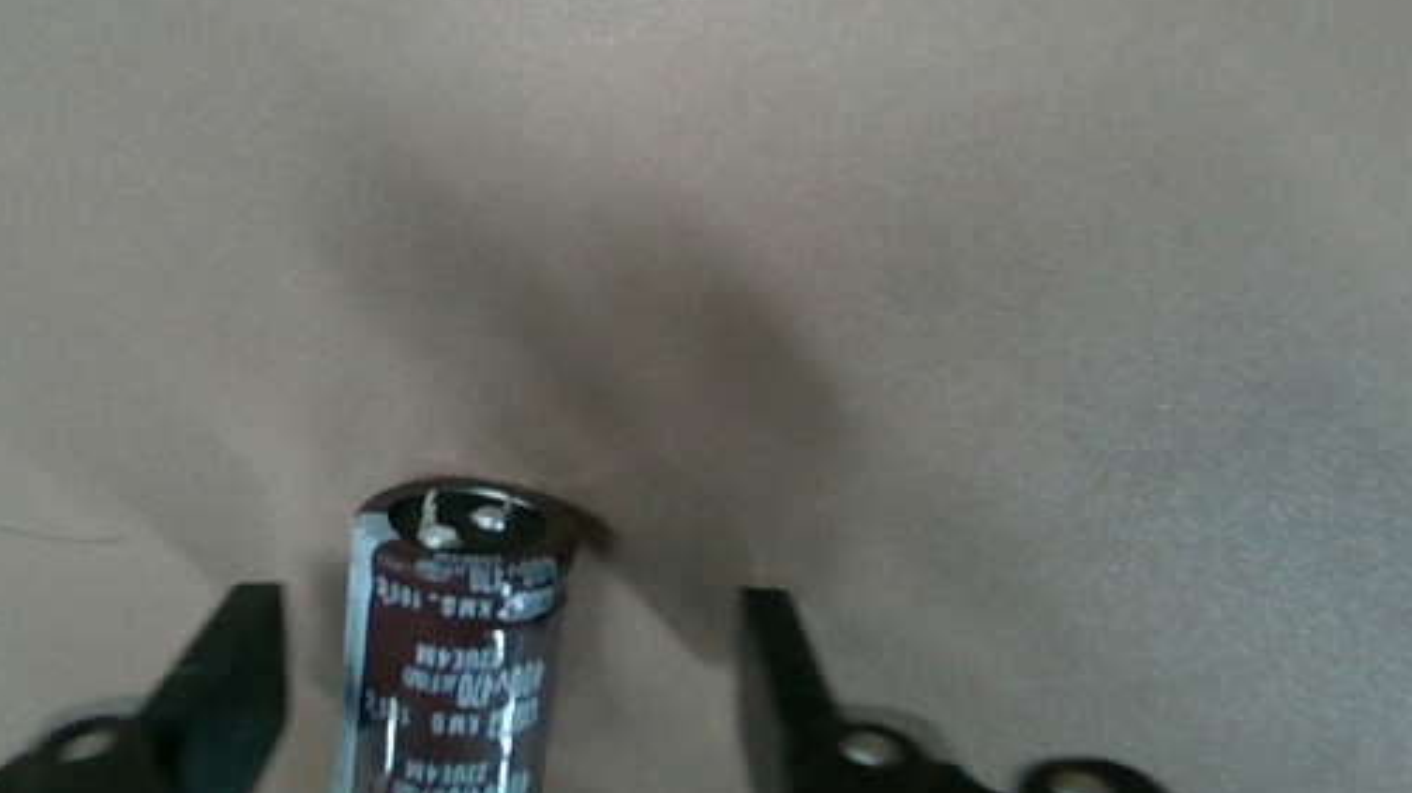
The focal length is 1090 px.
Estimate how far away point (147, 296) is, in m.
0.164
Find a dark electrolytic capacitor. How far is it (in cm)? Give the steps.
Pixel: (459, 563)
Edge pixels: (348, 670), (548, 698)
Span in the image = √((548 - 348)² + (698 - 670)²) = 202 px
Physical span ≈ 2.6 cm
Distance = focal length · physical span / span in the image = 1090 · 2.6 / 202 = 14.0 cm
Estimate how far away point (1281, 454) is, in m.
0.144
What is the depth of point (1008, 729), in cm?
15.6
